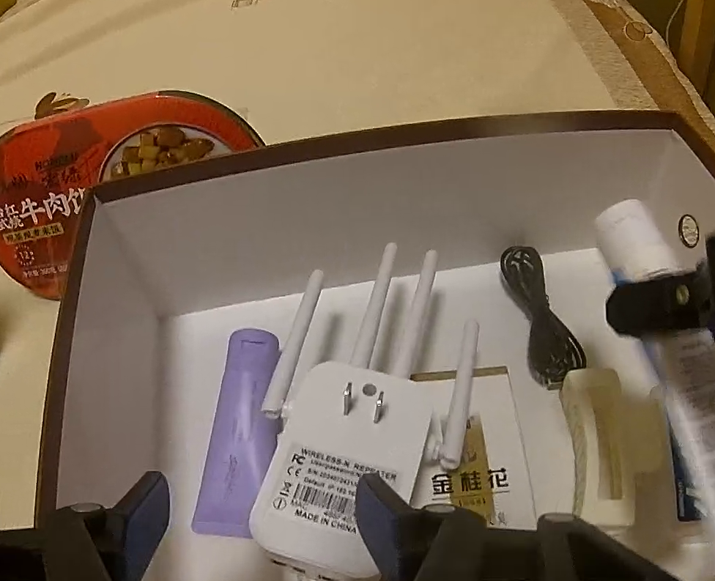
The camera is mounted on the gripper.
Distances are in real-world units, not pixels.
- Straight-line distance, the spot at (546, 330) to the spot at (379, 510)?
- About 8.8 in
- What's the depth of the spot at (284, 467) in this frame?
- About 8.1 in
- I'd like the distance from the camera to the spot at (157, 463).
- About 10.8 in
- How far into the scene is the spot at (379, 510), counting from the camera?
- About 4.6 in
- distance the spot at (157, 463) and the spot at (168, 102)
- About 8.2 in
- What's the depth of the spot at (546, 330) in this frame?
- About 12.2 in
